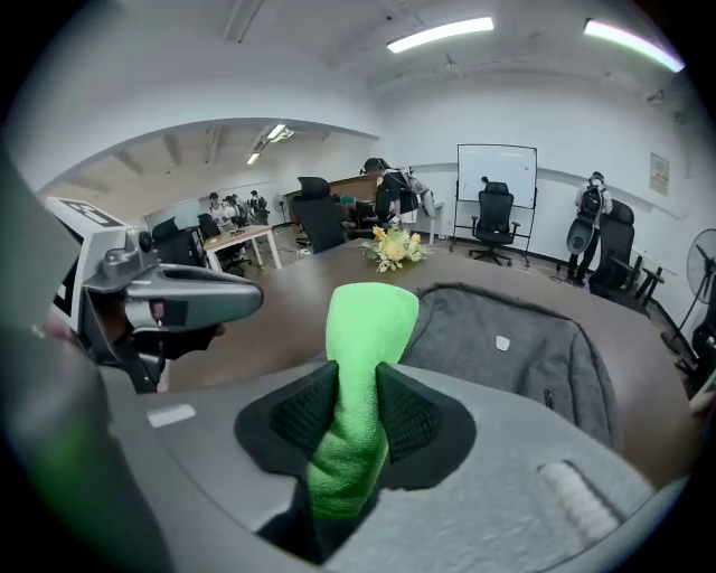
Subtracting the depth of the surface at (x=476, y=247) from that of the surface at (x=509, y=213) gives -2.5 feet.
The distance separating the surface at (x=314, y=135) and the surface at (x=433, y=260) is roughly 18.0 feet.
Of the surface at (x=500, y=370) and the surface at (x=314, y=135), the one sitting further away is the surface at (x=314, y=135).
